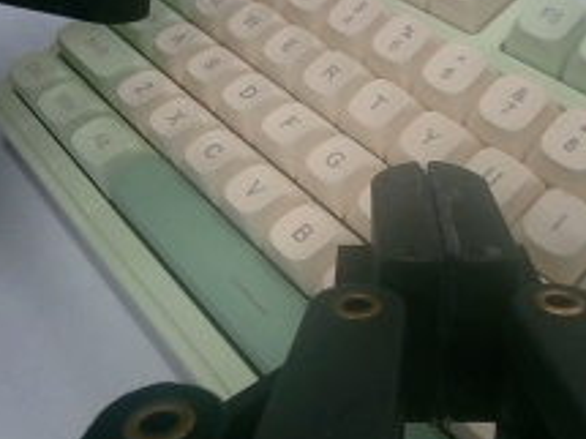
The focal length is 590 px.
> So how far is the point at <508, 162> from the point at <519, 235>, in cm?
Roughly 1.9 centimetres in a straight line.
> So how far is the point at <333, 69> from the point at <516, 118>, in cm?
Roughly 5.4 centimetres in a straight line.
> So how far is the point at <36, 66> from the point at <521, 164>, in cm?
Roughly 15.6 centimetres in a straight line.
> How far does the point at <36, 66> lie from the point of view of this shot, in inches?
8.0 inches from the camera.
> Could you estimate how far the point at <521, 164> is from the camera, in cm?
Around 12.8 centimetres.
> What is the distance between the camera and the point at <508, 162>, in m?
Depth: 0.130 metres.
